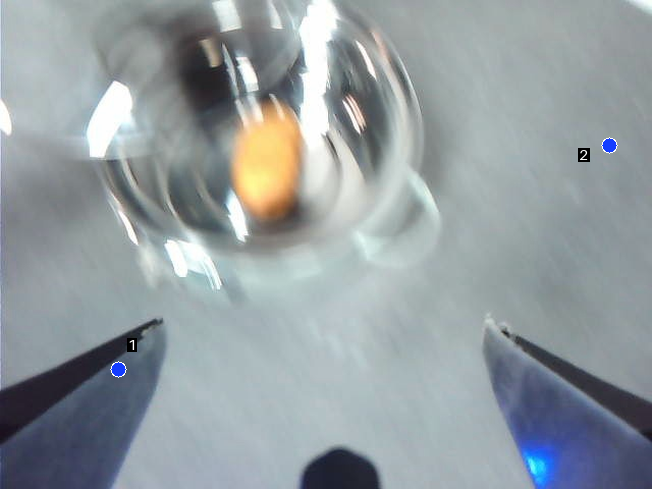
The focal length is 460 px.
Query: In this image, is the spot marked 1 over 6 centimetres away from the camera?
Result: Yes
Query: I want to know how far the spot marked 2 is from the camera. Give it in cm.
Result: 50.8
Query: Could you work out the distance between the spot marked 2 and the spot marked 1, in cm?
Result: 55.8
